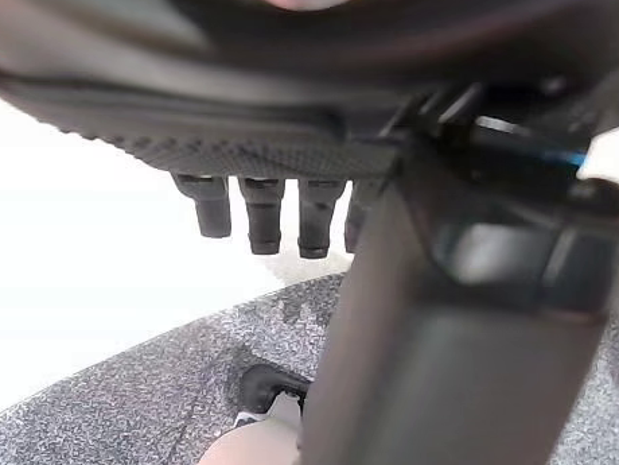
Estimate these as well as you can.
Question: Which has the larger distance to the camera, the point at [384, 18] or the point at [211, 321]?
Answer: The point at [211, 321]

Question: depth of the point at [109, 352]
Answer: Around 49.4 centimeters

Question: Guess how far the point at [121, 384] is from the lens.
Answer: Around 48.6 centimeters

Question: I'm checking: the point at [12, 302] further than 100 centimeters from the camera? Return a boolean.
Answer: False

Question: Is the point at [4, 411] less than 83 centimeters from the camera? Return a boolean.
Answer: True

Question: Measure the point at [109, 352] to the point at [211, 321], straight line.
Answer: Around 13.4 centimeters

